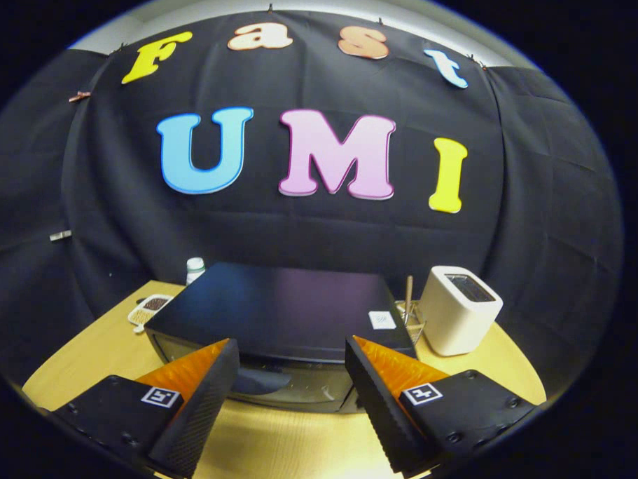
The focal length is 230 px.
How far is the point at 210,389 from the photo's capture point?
0.076 m

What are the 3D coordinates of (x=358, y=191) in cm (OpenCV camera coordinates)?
(13.8, -18.6, 76.1)

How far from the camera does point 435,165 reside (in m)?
0.759

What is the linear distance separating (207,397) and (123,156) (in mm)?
965

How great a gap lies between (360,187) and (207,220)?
544 millimetres

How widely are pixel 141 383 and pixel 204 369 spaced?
0.039 meters

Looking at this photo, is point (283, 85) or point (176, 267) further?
point (176, 267)

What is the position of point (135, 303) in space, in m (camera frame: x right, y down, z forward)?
(-0.507, 0.202, 0.466)

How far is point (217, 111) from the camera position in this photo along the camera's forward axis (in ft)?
2.065

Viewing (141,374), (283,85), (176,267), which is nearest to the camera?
(141,374)

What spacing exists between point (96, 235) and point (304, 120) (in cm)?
92.4

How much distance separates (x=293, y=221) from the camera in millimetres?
767

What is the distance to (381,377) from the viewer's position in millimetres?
90

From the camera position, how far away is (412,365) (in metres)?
0.098

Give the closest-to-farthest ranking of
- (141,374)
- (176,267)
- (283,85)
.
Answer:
(141,374)
(283,85)
(176,267)

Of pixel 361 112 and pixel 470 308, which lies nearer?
pixel 470 308

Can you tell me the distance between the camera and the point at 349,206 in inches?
30.40

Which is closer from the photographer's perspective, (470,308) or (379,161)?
(470,308)

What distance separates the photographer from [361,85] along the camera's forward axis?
656 mm

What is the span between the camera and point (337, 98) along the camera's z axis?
664 mm

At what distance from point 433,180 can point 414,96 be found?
1.322 ft

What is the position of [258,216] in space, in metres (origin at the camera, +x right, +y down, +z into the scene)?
(-0.201, -0.091, 0.751)

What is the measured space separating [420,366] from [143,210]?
3.019ft
